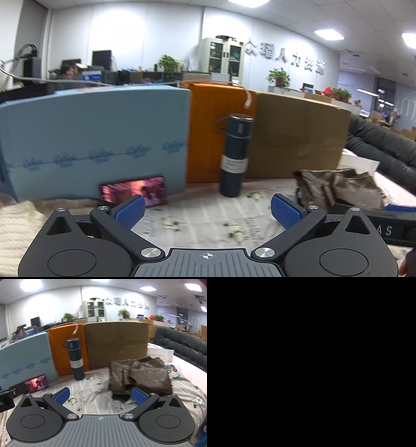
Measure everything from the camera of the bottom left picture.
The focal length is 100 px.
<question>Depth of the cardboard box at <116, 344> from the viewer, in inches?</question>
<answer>Around 22.5in.</answer>
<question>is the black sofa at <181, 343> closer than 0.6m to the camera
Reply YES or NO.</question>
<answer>NO.</answer>
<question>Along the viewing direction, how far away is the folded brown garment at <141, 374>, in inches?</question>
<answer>Around 13.1in.</answer>
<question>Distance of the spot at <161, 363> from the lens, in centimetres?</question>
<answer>Around 37.7cm.</answer>
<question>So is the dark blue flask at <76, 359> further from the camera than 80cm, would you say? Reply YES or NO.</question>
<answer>NO.</answer>
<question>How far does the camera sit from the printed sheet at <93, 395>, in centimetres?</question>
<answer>Around 38.4cm.</answer>
